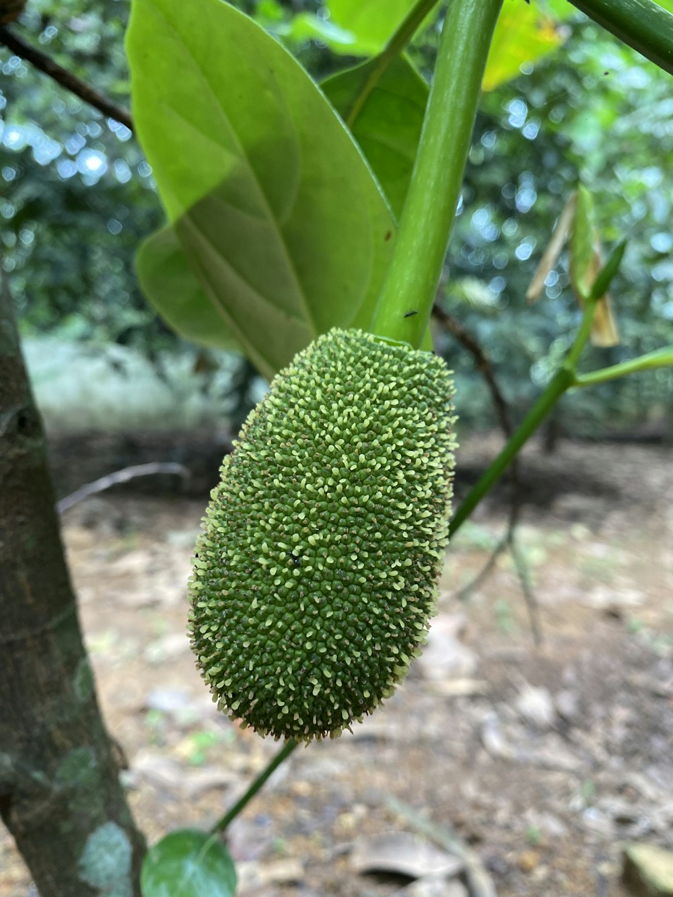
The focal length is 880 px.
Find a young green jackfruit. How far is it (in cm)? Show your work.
Pixel: (326, 538)
Endpoints: (268, 732), (379, 341)
Apparent span = √((379 − 268)² + (732 − 341)²) = 406 px
Actual span ≈ 10.5 cm
Distance = focal length × actual span ÷ apparent span = 880 × 10.5 ÷ 406 = 22.8 cm
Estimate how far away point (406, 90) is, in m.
0.32
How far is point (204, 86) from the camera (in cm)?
27.1
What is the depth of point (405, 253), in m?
0.24
